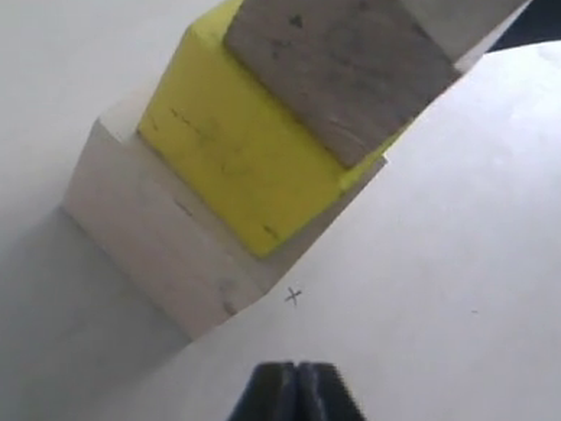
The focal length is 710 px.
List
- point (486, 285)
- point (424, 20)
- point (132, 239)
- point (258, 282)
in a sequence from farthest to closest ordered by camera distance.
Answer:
point (486, 285)
point (132, 239)
point (258, 282)
point (424, 20)

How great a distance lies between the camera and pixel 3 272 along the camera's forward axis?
281mm

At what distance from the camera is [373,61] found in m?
0.163

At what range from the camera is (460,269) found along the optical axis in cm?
37.6

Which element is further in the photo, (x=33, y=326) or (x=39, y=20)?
(x=39, y=20)

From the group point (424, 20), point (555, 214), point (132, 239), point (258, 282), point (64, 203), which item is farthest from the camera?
point (555, 214)

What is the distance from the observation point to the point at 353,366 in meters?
0.329

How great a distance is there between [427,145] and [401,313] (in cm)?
10.2

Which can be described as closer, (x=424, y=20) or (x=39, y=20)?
(x=424, y=20)

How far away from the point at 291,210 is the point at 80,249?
4.73 inches

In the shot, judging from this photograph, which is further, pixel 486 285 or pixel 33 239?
pixel 486 285

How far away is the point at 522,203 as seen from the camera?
1.356 ft

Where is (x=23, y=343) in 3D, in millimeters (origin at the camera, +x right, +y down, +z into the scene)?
(-98, 51, 275)

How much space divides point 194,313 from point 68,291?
0.173 ft

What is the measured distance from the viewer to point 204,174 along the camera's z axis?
228mm

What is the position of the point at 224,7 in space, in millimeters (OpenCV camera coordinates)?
(-15, -54, 192)

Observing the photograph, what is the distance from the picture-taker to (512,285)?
0.388 metres

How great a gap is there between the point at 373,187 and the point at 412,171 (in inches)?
1.15

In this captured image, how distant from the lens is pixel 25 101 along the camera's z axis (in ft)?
1.016

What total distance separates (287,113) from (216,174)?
4.3 cm

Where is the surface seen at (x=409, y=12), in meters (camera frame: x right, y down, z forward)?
(0.027, -0.041, 0.150)

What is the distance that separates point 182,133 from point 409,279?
180 millimetres

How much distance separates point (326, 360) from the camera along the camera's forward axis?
325mm
